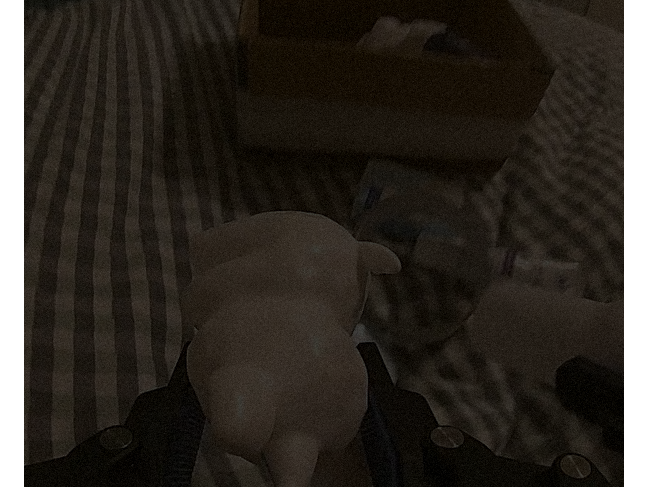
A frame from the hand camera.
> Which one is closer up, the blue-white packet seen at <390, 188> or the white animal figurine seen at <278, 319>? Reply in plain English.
The white animal figurine is in front.
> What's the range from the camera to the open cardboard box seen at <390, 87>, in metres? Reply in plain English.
Estimated at 0.268 m.
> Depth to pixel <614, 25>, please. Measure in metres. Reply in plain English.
Approximately 1.983 m.
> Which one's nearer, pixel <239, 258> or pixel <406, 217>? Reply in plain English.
Pixel <239, 258> is nearer the lens.
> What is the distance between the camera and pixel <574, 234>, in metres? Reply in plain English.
It's 0.270 m away.
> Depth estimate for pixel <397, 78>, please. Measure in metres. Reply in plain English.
About 0.262 m.
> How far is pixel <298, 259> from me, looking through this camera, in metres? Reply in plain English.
Maybe 0.093 m.
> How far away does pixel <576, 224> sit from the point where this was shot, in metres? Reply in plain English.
About 0.274 m.
